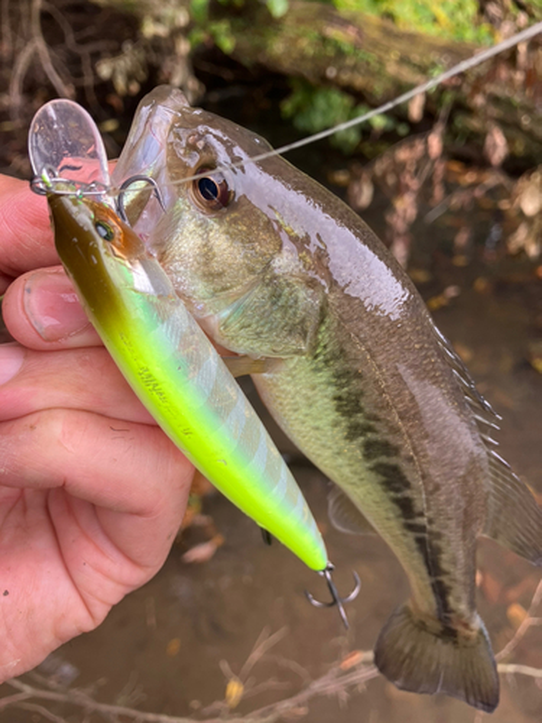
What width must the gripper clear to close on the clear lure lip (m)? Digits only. 0.016
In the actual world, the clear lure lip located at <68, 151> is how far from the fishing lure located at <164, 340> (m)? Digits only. 0.047
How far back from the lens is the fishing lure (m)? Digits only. 0.144
